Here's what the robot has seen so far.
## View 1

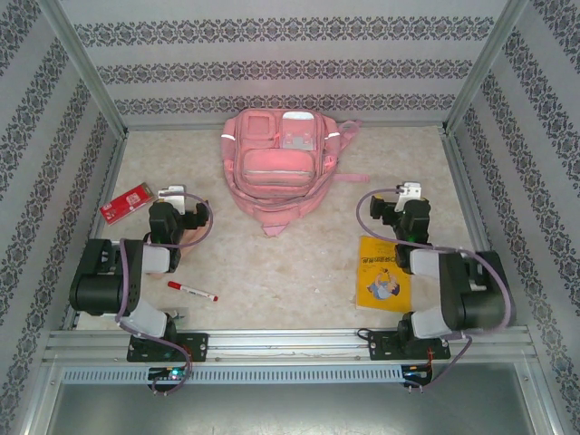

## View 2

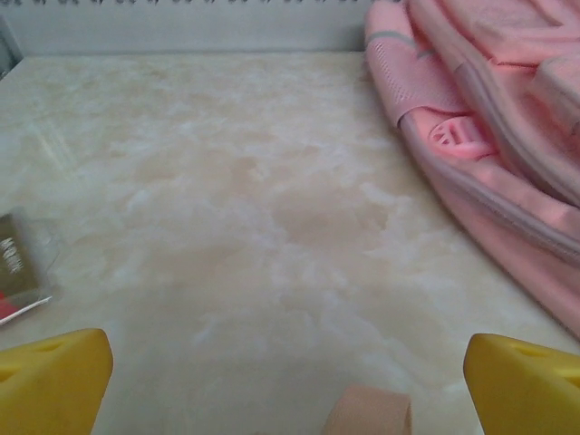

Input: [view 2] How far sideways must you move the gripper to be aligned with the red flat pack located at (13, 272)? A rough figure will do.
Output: 6 in left to line up with the red flat pack located at (13, 272).
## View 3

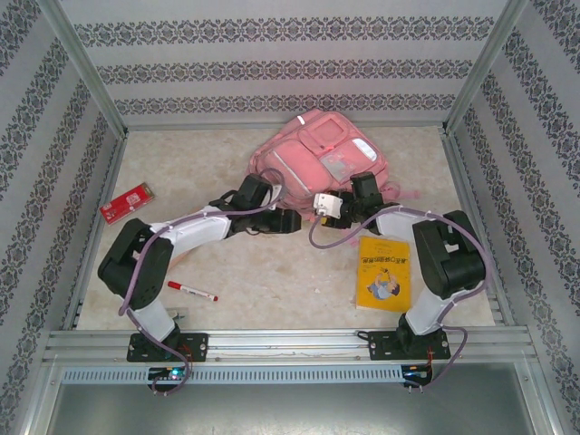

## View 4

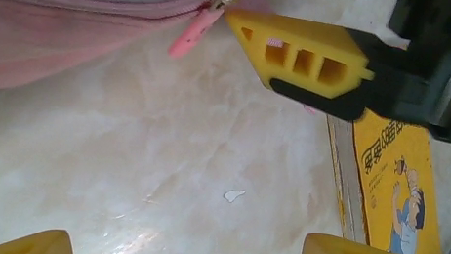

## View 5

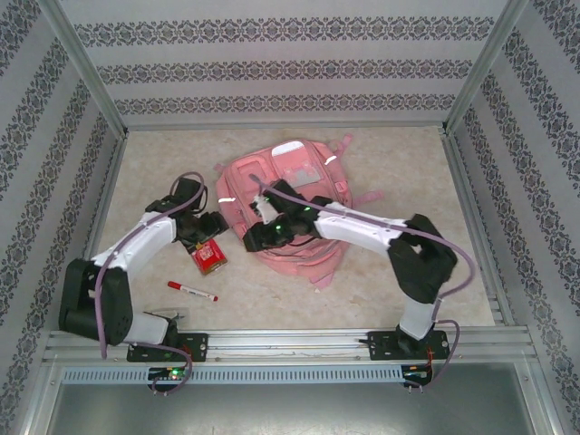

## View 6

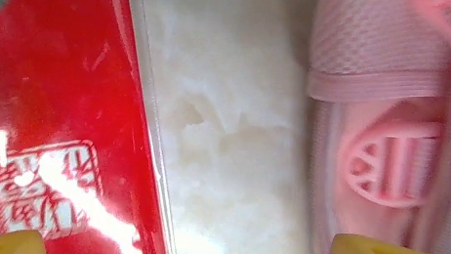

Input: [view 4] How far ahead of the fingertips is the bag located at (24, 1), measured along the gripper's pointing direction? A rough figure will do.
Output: Something like 2 in.
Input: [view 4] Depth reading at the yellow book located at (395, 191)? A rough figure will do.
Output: The camera is 12 in from the yellow book located at (395, 191).
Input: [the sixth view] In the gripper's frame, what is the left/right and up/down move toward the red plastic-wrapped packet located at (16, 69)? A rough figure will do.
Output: Move the gripper 2 in left and 1 in up.
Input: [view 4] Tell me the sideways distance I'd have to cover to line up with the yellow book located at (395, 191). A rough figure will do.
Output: Roughly 7 in right for the yellow book located at (395, 191).
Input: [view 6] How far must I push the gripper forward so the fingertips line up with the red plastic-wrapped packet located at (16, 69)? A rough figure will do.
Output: That'd be 2 in.
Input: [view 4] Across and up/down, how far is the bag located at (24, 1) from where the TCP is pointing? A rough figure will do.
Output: 2 in left and 2 in up in the tool frame.
